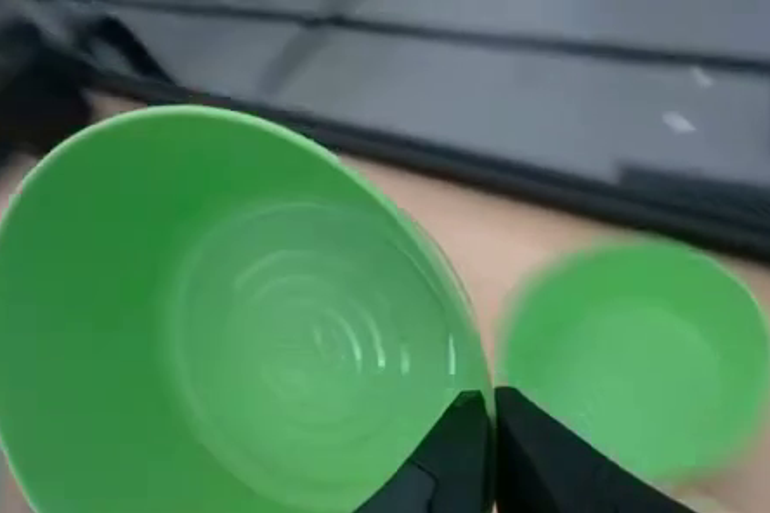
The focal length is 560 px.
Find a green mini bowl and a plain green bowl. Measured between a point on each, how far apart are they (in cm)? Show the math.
Green mini bowl: at (234, 352), depth ≈ 15.1 cm
Plain green bowl: at (639, 356), depth ≈ 29.0 cm
Gap in the image plane ≈ 16.3 cm
Depth gap = 29.0 - 15.1 = 13.9 cm
Straight-line distance = √(gap in the image plane² + depth gap²) = √(16.3² + 13.9²) = 21.4 cm
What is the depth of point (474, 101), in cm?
168.9
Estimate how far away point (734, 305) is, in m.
0.267
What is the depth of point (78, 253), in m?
0.134
